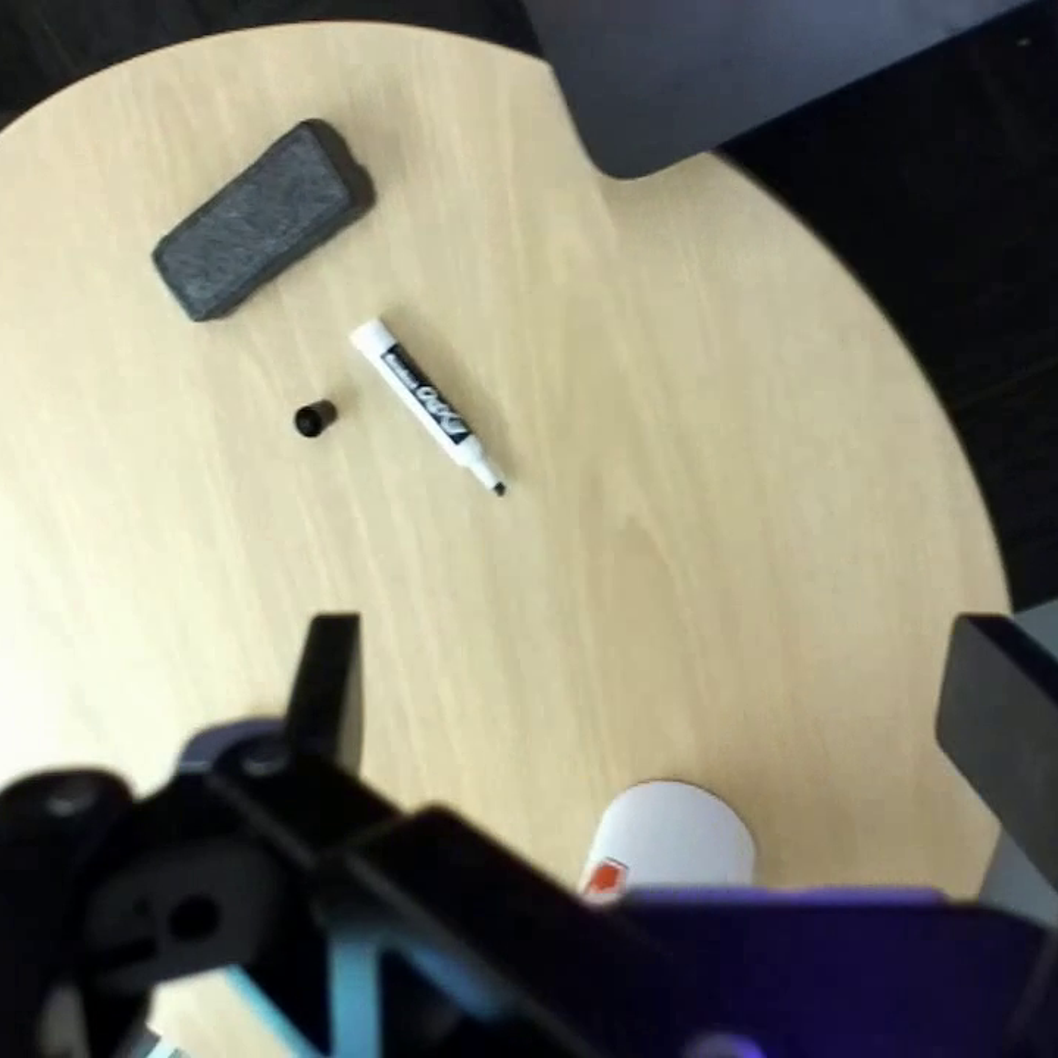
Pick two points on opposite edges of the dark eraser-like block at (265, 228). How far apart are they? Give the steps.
Real size ≈ 5.3 cm
Edges: (230, 181), (292, 263)
Apparent size = √((292 - 230)² + (263 - 181)²) = 103 px
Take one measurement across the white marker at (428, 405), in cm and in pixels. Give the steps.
Real size ≈ 12.1 cm
Edges: (361, 326), (503, 494)
Apparent size = √((503 - 361)² + (494 - 326)²) = 220 px
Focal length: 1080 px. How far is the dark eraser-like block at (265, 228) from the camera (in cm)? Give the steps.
Distance from the camera = focal length · real size / apparent size = 1080 · 5.3 / 103 = 55.6 cm
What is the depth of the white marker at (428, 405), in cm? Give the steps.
Distance from the camera = focal length · real size / apparent size = 1080 · 12.1 / 220 = 59.4 cm
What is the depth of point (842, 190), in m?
1.129
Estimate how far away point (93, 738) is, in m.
0.767
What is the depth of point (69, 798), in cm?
10.5
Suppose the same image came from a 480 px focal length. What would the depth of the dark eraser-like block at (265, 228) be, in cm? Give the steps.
Distance from the camera = focal length · real size / apparent size = 480 · 5.3 / 103 = 24.7 cm
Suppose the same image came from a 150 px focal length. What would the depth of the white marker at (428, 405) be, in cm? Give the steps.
Distance from the camera = focal length · real size / apparent size = 150 · 12.1 / 220 = 8.2 cm
